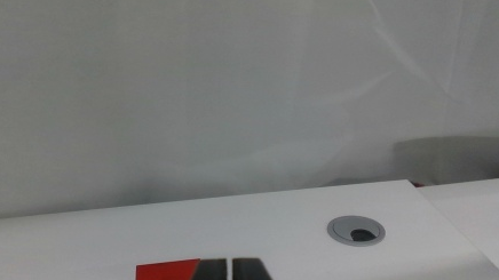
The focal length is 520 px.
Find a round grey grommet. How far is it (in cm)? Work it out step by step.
Location: (356, 231)
Endpoints: (327, 231), (383, 231)
Span in the image = 383 - 327 = 56 px
True span ≈ 5.6 cm
Distance from the camera = focal length * true span / span in the image = 520 * 5.6 / 56 = 52.0 cm
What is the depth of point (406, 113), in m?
0.640
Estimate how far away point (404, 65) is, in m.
0.613
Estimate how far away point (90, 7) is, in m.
0.513
